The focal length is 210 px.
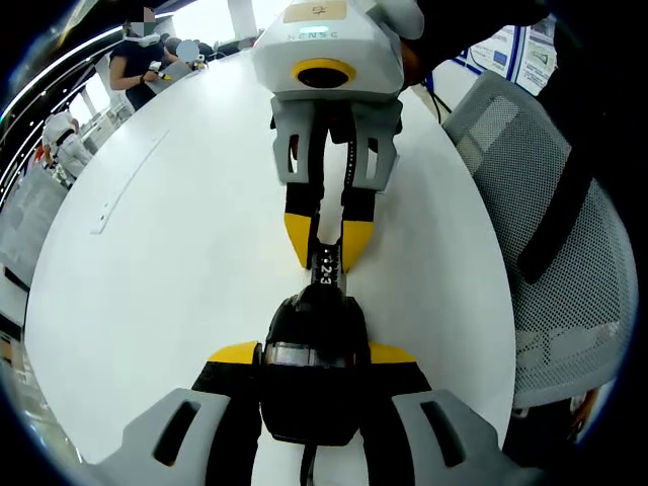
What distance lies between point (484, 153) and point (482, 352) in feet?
0.952

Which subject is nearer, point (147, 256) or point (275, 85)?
point (275, 85)

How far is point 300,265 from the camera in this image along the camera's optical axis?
0.618 ft

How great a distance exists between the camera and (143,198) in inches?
10.00

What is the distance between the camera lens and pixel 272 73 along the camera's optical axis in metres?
0.076

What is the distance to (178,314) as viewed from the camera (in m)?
0.168

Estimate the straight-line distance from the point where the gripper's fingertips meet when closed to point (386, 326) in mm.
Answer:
68

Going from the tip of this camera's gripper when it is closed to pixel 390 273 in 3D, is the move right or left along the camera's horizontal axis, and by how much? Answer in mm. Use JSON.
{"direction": "right", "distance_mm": 59}

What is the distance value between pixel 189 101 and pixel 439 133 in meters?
0.686

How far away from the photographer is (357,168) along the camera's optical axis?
0.437ft

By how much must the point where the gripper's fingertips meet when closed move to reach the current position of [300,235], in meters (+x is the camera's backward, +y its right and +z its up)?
(-0.044, -0.018, 0.067)

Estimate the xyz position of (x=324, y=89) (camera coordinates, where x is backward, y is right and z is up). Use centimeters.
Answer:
(-9.8, 0.3, 9.0)

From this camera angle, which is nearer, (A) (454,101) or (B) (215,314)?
(B) (215,314)

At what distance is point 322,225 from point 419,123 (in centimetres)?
28.0

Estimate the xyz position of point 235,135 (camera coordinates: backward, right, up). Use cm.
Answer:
(-30.4, -14.0, 18.7)

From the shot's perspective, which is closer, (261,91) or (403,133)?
(403,133)

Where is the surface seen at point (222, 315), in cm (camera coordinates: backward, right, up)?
(-16.8, -8.5, -6.0)

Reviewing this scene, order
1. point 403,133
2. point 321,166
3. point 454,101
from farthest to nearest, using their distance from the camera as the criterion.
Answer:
point 454,101
point 403,133
point 321,166

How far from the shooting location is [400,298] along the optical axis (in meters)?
0.171

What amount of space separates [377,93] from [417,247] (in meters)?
0.144

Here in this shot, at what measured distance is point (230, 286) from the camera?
181mm

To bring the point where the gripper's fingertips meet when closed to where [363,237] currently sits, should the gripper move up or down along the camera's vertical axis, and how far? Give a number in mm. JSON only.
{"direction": "up", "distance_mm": 65}

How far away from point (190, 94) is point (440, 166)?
80.1 cm

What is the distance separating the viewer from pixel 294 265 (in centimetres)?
18.9

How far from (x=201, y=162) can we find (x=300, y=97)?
0.771 feet

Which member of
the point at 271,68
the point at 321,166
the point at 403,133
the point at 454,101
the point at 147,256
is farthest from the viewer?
the point at 454,101

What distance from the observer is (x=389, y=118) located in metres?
0.115
